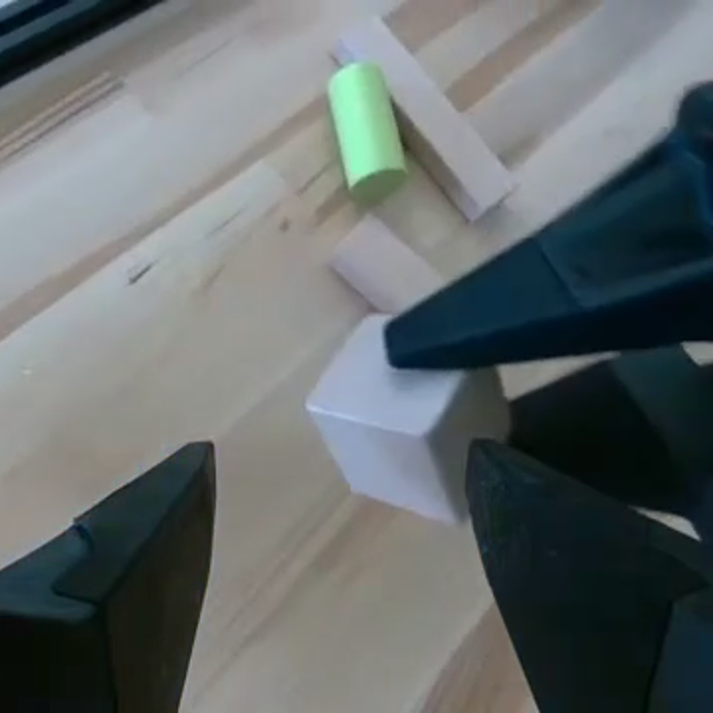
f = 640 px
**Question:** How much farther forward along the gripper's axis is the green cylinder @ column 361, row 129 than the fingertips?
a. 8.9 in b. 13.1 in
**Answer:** a. 8.9 in

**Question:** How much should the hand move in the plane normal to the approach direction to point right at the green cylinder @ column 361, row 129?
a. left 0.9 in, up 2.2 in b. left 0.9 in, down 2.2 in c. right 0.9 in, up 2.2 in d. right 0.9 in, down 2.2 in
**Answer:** c. right 0.9 in, up 2.2 in

